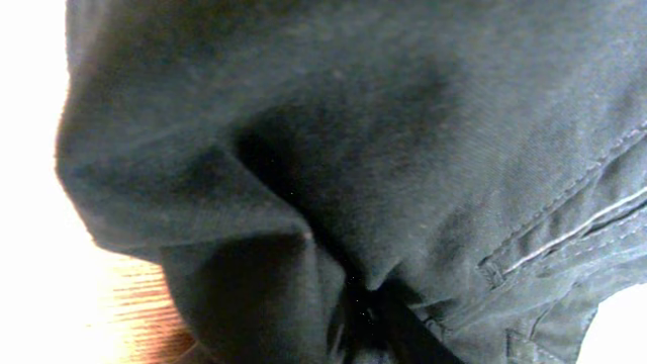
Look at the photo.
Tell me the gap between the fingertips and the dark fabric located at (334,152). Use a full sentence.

The distance from the fingertips to the dark fabric located at (334,152) is 45 mm.

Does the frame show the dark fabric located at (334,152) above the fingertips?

Yes.

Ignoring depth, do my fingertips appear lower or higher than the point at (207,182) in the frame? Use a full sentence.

In the frame, the fingertips appear lower than the point at (207,182).

